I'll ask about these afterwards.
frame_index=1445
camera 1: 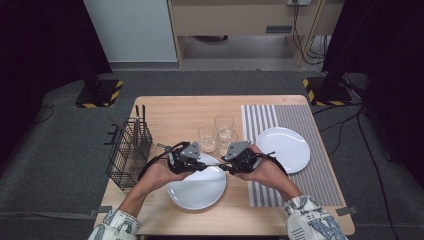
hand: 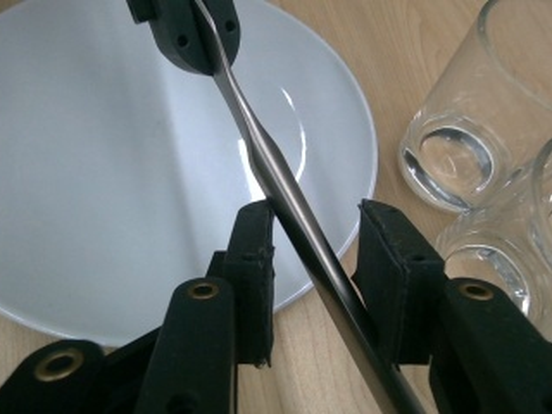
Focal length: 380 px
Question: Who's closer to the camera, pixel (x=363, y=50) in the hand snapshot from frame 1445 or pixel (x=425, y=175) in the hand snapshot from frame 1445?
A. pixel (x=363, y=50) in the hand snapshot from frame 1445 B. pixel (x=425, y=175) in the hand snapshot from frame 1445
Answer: B. pixel (x=425, y=175) in the hand snapshot from frame 1445

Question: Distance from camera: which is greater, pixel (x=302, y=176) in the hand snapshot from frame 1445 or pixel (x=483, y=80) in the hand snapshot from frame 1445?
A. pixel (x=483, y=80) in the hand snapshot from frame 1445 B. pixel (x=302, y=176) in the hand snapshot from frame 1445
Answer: B. pixel (x=302, y=176) in the hand snapshot from frame 1445

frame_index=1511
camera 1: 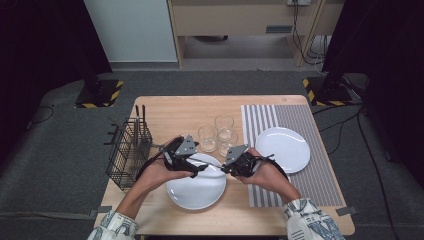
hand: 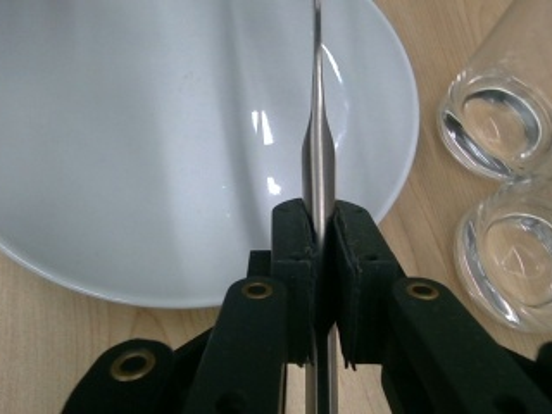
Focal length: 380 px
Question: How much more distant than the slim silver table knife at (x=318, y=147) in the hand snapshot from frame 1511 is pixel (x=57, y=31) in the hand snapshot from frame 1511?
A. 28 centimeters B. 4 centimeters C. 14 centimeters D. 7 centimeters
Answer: D. 7 centimeters

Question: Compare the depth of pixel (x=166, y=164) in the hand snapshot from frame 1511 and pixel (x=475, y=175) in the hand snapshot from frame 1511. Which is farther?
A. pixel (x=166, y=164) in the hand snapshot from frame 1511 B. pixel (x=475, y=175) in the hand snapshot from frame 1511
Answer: B. pixel (x=475, y=175) in the hand snapshot from frame 1511

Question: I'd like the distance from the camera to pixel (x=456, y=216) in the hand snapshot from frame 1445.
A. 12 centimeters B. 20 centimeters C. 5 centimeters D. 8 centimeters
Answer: B. 20 centimeters

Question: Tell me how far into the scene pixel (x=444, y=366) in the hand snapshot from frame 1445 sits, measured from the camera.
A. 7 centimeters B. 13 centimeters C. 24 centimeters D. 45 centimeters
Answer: A. 7 centimeters

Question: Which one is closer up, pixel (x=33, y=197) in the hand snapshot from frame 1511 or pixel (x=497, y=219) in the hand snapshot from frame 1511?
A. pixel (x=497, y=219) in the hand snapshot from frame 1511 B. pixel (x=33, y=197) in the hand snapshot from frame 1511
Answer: B. pixel (x=33, y=197) in the hand snapshot from frame 1511

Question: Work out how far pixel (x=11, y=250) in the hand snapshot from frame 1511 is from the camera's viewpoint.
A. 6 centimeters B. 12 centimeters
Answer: B. 12 centimeters

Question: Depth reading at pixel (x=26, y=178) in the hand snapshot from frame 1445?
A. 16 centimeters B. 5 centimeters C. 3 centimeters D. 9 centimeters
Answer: A. 16 centimeters

